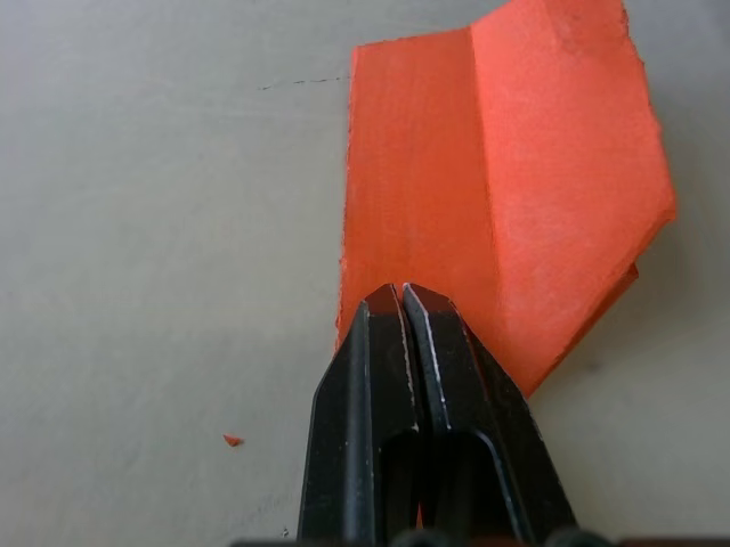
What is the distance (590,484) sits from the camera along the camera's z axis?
84 mm

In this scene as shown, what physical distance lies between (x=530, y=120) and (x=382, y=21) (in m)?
0.075

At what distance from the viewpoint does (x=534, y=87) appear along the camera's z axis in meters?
0.113

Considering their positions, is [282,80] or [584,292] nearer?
[584,292]

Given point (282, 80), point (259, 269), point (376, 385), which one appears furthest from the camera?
point (282, 80)

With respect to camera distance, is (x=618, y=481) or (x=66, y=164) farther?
(x=66, y=164)

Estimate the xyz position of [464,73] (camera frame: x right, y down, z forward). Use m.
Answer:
(0.029, -0.058, 0.131)

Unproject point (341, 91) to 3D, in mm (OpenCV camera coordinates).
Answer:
(-7, -56, 139)

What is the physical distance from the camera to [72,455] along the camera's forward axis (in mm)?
91

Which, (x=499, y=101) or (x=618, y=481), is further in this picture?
(x=499, y=101)

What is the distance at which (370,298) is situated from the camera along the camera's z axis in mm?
92

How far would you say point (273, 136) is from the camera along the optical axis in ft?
0.434

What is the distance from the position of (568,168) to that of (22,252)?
0.455 feet

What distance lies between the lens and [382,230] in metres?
0.111

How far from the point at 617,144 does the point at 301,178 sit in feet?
0.252

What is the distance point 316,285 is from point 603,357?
0.067m

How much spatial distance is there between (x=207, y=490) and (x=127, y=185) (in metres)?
0.086

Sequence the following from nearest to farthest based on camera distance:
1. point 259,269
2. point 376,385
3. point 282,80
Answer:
point 376,385
point 259,269
point 282,80

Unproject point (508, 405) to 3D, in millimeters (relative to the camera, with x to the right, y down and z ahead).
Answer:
(21, 19, 64)

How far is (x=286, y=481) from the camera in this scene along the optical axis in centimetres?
8.6

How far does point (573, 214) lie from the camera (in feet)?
0.314

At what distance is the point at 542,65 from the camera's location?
0.368ft

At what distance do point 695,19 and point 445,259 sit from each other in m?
0.131
